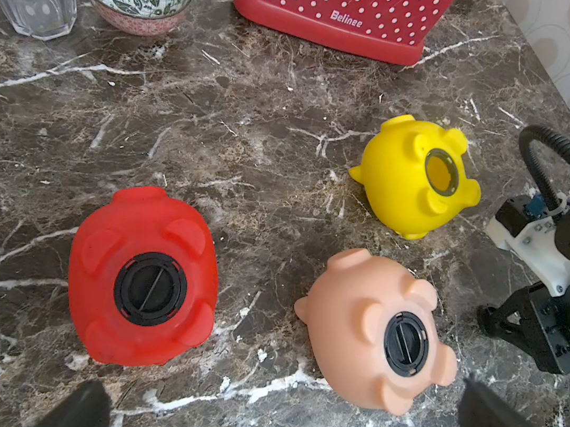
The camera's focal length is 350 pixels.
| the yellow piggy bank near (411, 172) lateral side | Right |
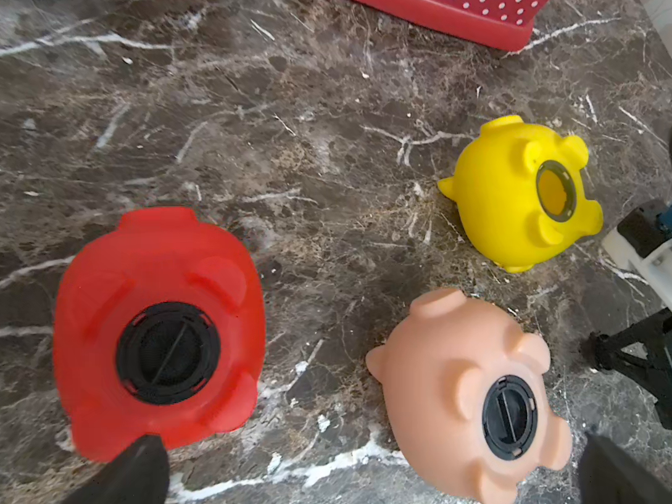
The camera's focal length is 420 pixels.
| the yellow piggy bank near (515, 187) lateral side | Right |
